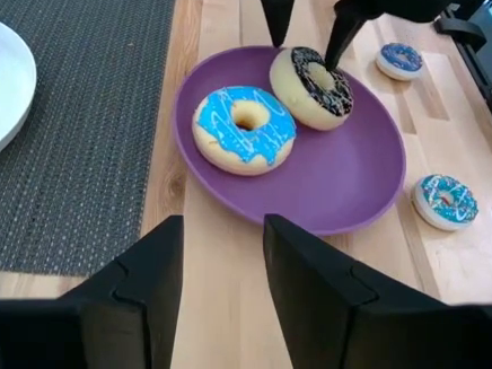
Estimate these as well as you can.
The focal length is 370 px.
Taking the purple plate at column 332, row 189 as the fixed target, in which direction, right or left, must the small blue-iced donut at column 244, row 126 travel within the frame?
A: right B: left

A

Is a finger opening of 52 mm too small for the small blue-iced donut?
A: No B: Yes

B

Moving the small blue-iced donut toward the purple plate at column 332, row 189: up or down, as seen in the picture?
A: down B: up

A

